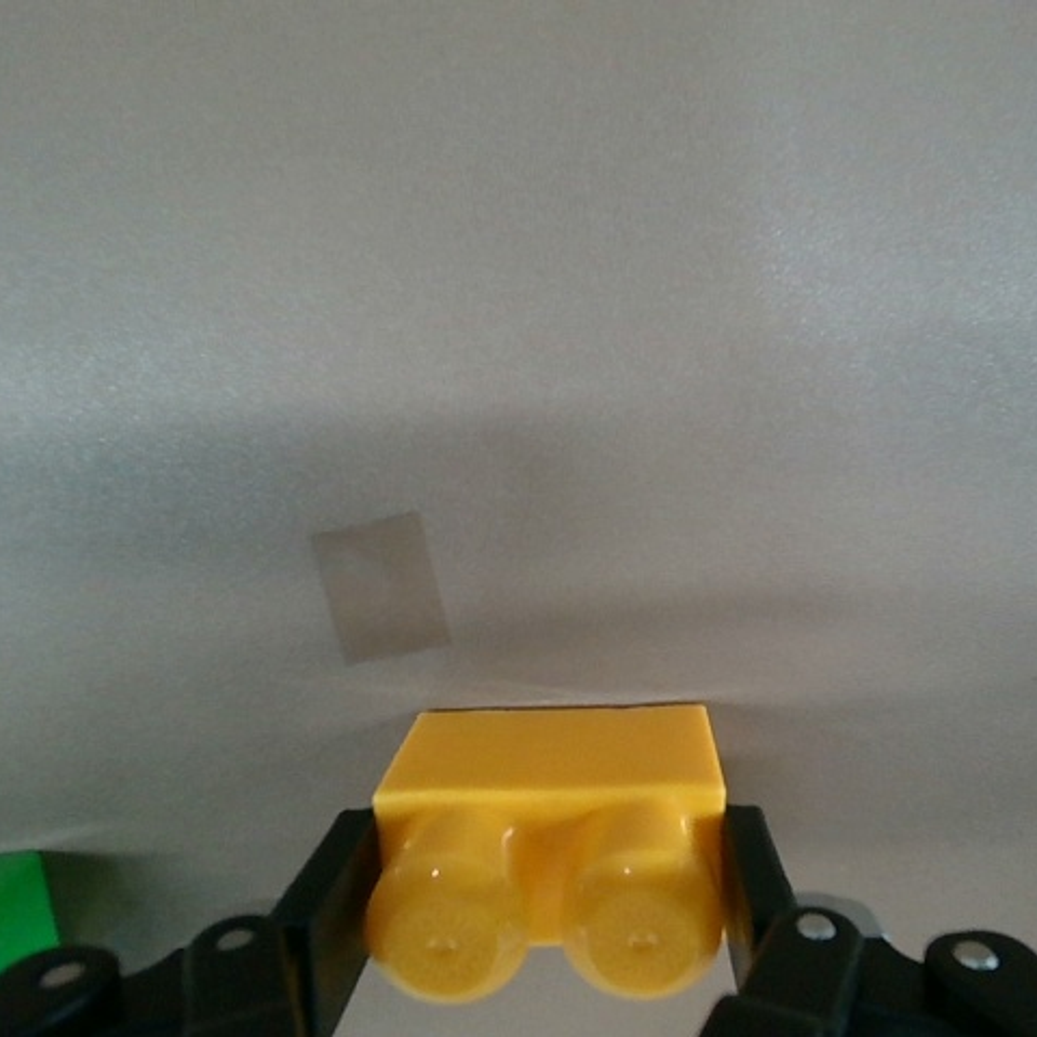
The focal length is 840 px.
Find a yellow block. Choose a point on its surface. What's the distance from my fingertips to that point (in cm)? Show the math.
Where the fingertips would meet: at (552, 844), depth ≈ 16.4 cm
Yellow block: at (534, 826), depth ≈ 14.8 cm
Ahead = object depth − fingertip depth = 14.8 − 16.4 = -1.6 cm
Right of the fingertips ≈ -0.2 cm
Down from the fingertips ≈ -1.0 cm
Straight-line distance = √(ahead² + right² + down²) = √((-1.6)² + (-0.2)² + (-1.0)²) = 1.9 cm
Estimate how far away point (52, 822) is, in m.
0.187
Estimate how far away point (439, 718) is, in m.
0.181
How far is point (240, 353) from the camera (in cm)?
17.2
